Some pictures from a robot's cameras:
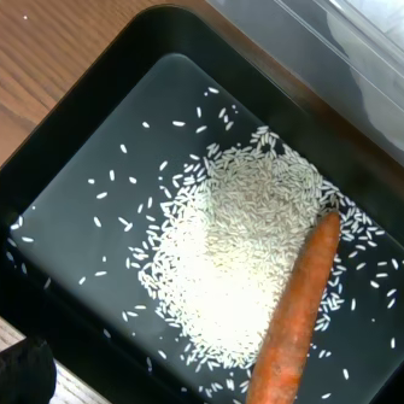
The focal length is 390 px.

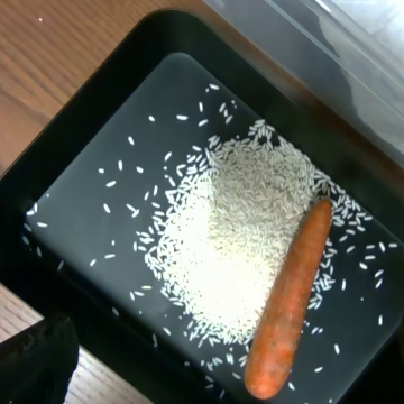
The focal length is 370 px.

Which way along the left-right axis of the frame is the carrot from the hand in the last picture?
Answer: Right.
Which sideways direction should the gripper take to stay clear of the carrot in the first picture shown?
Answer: Left.
